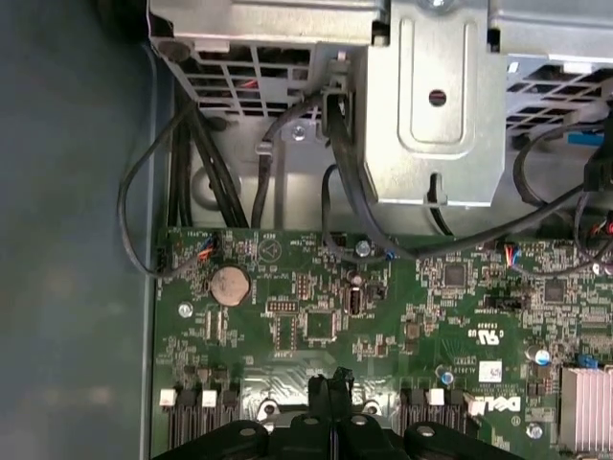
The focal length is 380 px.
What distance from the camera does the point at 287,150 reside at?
0.222 meters

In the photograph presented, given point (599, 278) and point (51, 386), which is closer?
point (51, 386)

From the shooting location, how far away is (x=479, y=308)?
0.695ft

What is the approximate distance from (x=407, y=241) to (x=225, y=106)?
12.2cm

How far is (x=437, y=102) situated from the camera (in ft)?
0.424

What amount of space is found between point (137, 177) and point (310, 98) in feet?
0.294

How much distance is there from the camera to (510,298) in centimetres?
20.6

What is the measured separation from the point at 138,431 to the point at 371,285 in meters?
0.142

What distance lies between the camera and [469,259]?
212mm

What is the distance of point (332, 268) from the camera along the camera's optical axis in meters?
0.208

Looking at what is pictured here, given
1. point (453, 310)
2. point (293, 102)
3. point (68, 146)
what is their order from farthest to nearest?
1. point (453, 310)
2. point (293, 102)
3. point (68, 146)

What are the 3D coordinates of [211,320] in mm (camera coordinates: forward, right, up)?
(205, -51, -46)

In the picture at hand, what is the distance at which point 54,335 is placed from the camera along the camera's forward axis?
0.391ft

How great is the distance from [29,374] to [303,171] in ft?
0.520

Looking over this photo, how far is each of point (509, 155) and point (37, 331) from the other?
247mm

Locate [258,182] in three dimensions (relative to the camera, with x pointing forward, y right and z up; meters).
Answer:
(0.224, -0.028, 0.031)

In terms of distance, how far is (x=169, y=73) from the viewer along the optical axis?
0.203 m

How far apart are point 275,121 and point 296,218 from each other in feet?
0.184

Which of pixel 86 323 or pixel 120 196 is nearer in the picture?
pixel 86 323

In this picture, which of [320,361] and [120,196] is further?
[320,361]

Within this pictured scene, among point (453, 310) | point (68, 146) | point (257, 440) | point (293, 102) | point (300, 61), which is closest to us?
point (257, 440)

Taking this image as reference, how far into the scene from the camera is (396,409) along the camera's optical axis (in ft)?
0.685

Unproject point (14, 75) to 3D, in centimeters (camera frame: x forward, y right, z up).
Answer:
(10.0, -7.8, 4.3)
